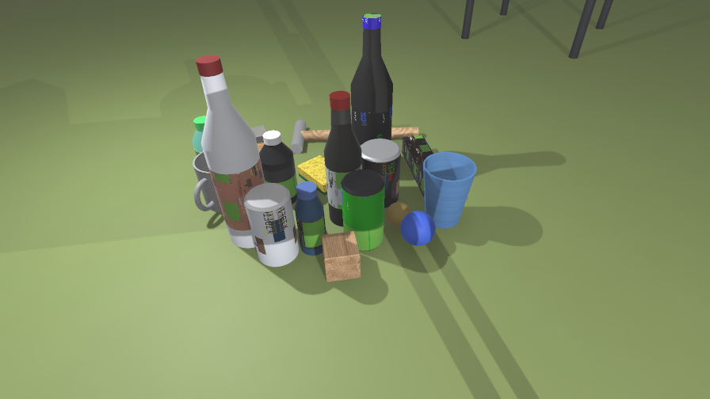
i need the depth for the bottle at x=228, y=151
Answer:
Along the camera's viewing axis, the bottle at x=228, y=151 is 54.2 centimetres out.
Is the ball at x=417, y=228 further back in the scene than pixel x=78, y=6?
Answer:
nope
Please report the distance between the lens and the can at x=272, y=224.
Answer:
The can at x=272, y=224 is at a depth of 56.4 centimetres.
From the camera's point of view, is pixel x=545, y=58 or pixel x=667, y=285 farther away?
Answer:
Comparing how far pixel x=667, y=285 and pixel x=545, y=58 are from the camera, the farther is pixel x=545, y=58.
